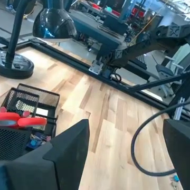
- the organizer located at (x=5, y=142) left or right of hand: Left
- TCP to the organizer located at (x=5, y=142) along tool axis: 4.9 in
